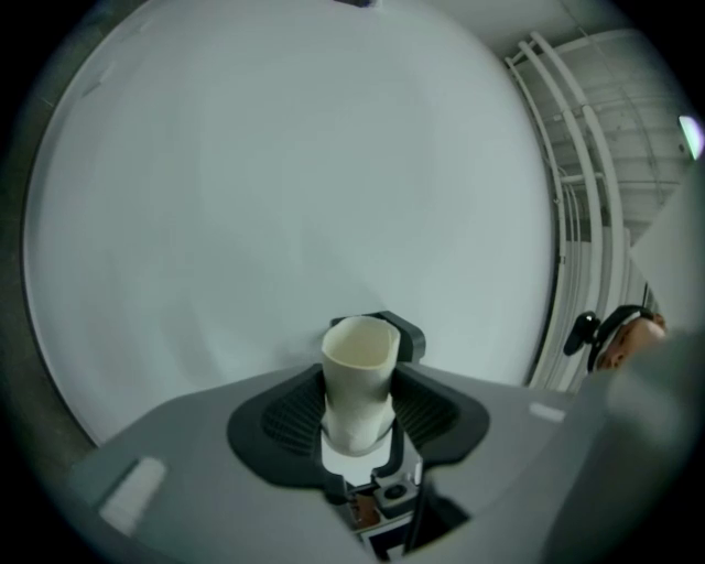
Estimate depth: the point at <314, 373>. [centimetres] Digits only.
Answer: 8
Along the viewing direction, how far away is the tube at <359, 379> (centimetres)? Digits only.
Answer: 7
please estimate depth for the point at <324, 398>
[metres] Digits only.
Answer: 0.09
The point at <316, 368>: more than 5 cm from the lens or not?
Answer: Yes
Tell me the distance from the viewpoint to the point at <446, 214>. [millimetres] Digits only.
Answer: 277
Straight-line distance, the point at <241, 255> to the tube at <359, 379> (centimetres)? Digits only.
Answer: 20
